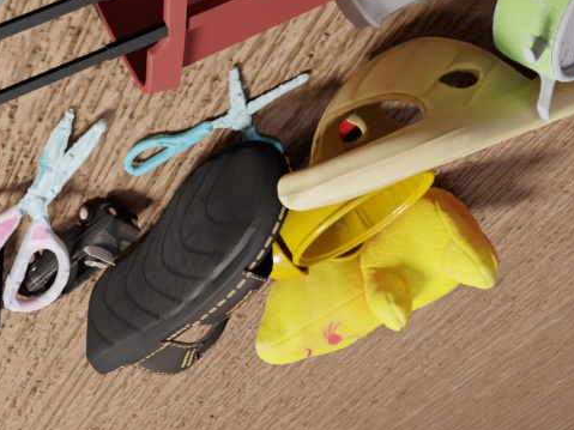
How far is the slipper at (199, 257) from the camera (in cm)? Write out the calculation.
Opposite edges: (285, 156), (99, 372)
Actual span parallel to the image plane ≈ 19.2 cm
Span in pixels = √((285 - 99)² + (372 - 156)²) = 285 px
Focal length ≈ 1100 px
Depth = focal length × actual span / span in pixels = 1100 × 19.2 / 285 = 74.1 cm
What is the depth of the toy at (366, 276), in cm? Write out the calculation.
Opposite edges: (258, 355), (478, 224)
Actual span parallel to the image plane ≈ 20.0 cm
Span in pixels = √((478 - 258)² + (355 - 224)²) = 256 px
Depth = focal length × actual span / span in pixels = 1100 × 20.0 / 256 = 85.9 cm
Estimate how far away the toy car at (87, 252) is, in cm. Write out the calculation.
Opposite edges: (115, 200), (21, 295)
Actual span parallel to the image plane ≈ 9.0 cm
Span in pixels = √((115 - 21)² + (295 - 200)²) = 134 px
Depth = focal length × actual span / span in pixels = 1100 × 9.0 / 134 = 73.9 cm
